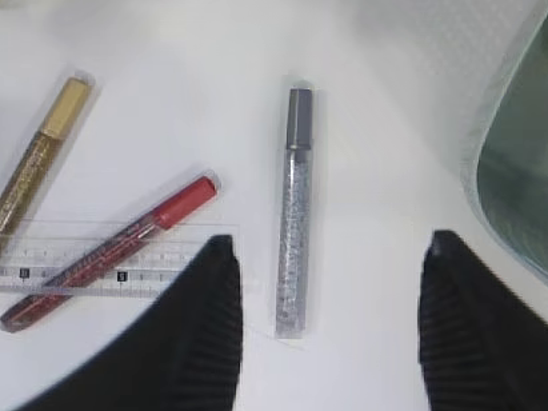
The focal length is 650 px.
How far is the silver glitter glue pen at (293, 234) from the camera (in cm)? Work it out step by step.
Real span ≈ 12.9 cm
Opposite edges: (289, 338), (299, 89)
Span in pixels = √((299 - 289)² + (338 - 89)²) = 249 px
Depth = focal length × real span / span in pixels = 650 × 12.9 / 249 = 33.7 cm
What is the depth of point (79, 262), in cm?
34.2
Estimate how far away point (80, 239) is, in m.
0.349
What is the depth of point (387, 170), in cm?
34.9
